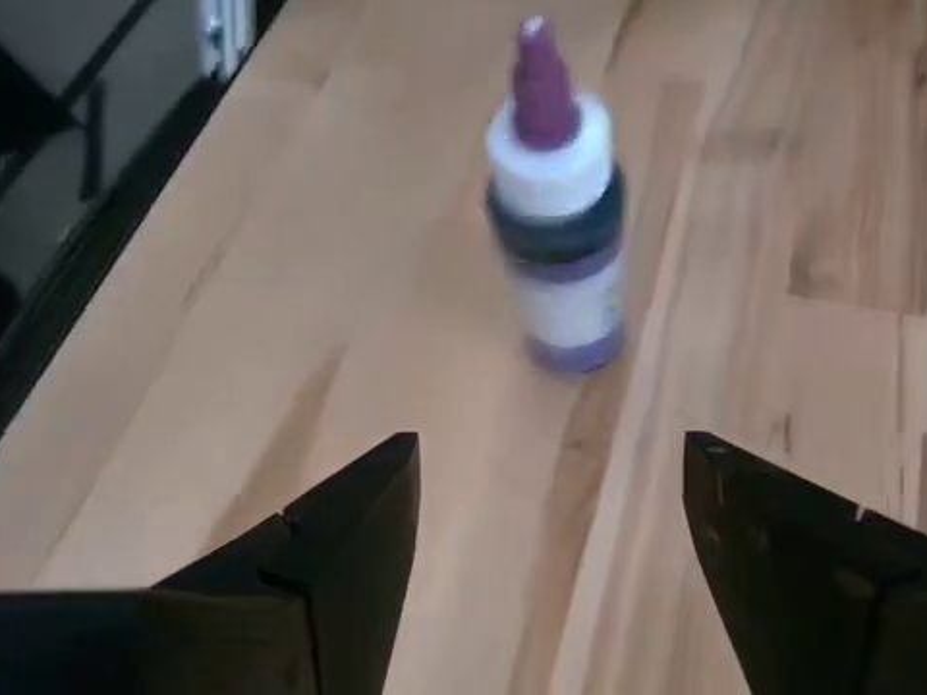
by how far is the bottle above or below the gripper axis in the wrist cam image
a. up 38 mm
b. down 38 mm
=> a. up 38 mm
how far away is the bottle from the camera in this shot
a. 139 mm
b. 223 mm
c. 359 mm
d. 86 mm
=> a. 139 mm
